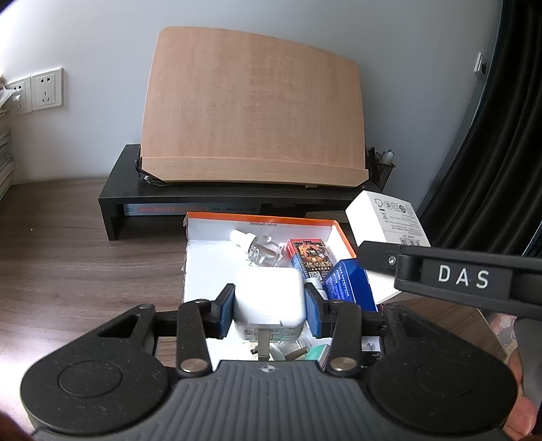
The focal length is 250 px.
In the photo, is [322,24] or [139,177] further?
[322,24]

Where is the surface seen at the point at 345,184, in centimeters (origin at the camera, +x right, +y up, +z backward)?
(12.4, 6.1, -41.0)

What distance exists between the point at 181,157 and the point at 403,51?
0.558 metres

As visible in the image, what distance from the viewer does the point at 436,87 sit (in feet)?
1.723

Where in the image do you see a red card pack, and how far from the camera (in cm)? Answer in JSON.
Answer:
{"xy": [310, 254], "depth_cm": 35.3}

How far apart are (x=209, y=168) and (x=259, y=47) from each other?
9.05 inches

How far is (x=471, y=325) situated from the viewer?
1.032 ft

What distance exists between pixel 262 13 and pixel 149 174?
356 millimetres

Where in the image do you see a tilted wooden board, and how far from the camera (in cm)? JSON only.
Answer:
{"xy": [250, 118], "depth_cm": 36.2}

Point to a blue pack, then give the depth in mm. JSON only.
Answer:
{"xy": [345, 278], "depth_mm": 265}

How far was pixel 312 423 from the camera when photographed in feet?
0.128

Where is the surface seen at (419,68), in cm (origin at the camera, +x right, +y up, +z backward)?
(37.9, 39.3, -48.1)

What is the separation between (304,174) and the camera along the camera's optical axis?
383 mm

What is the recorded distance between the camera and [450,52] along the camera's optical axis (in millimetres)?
453

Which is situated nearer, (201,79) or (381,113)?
(201,79)

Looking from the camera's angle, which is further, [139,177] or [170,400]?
[139,177]

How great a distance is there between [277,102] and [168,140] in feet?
0.589

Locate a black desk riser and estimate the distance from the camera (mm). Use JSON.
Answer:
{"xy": [128, 189], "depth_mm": 300}

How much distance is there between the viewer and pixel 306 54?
1.261 feet

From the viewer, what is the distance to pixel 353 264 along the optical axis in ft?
0.902

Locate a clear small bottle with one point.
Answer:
[260, 249]

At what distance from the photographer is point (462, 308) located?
34.6cm

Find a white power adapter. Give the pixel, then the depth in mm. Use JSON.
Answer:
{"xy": [269, 291], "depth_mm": 126}
